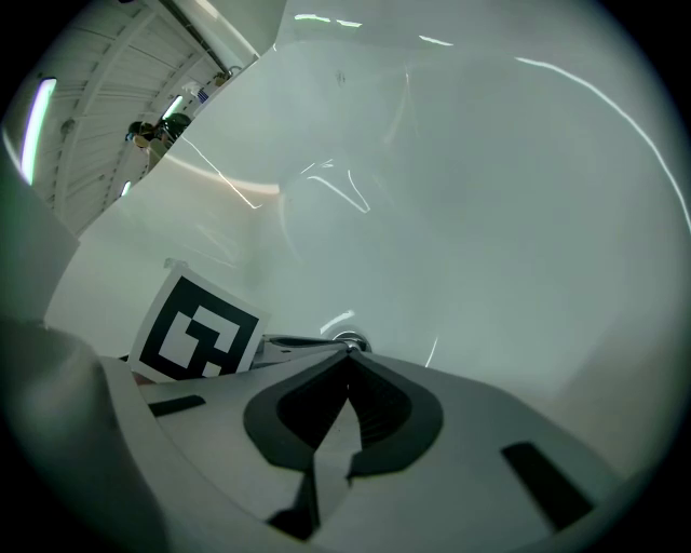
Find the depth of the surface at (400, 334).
About 180 millimetres
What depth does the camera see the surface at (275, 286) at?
About 342 millimetres
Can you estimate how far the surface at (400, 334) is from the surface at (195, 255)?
About 479 millimetres
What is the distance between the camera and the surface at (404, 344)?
About 173 millimetres
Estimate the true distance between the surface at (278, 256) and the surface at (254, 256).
About 114 millimetres
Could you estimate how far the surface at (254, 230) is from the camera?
About 513 millimetres
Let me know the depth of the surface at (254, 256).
About 443 millimetres
